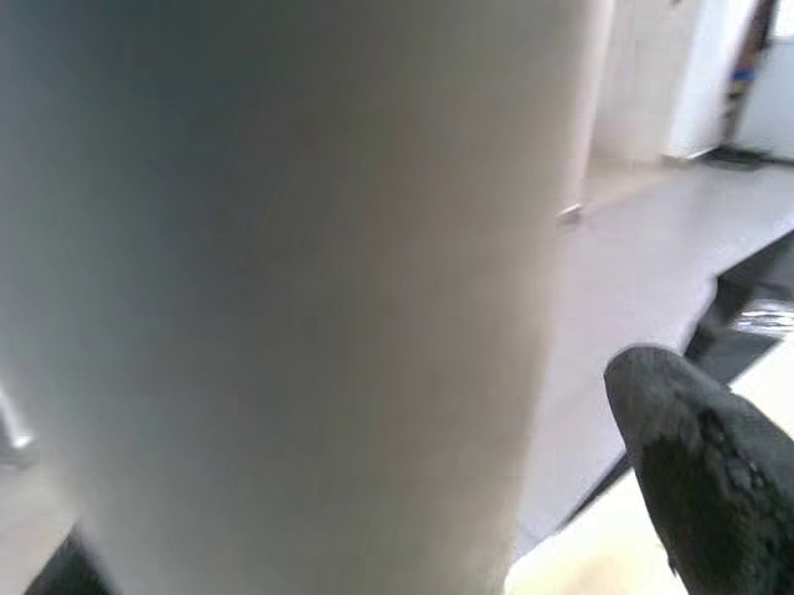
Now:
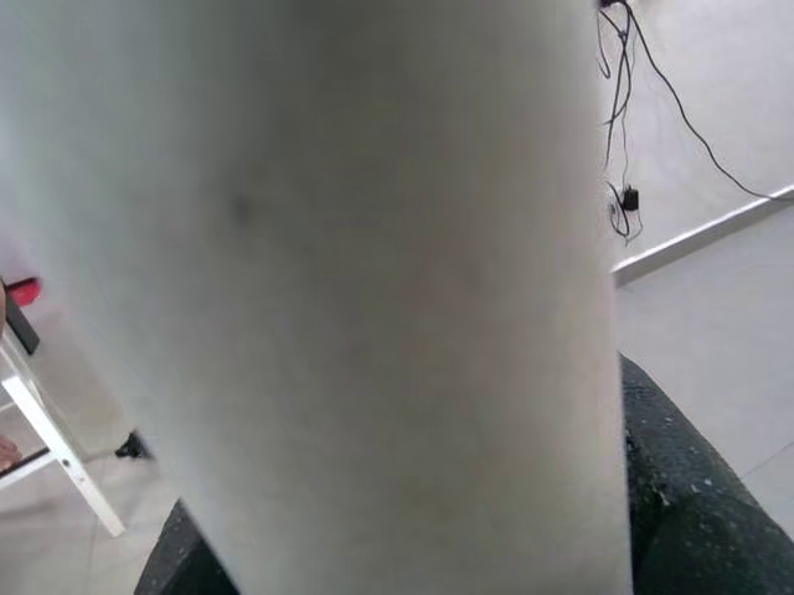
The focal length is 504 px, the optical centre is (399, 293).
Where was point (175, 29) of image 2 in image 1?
out of view
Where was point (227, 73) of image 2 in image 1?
out of view
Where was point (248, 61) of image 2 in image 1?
out of view
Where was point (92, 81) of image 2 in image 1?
out of view
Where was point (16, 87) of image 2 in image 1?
out of view
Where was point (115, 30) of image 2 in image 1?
out of view
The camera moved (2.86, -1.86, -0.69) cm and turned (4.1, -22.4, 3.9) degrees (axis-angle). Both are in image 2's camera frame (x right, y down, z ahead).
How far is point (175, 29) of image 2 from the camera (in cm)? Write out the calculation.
Same point in image 1: out of view, so can't triangulate
Estimated depth ≈ 4.3 cm
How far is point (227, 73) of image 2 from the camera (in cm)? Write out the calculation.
Same point in image 1: out of view, so can't triangulate
Estimated depth ≈ 4.5 cm
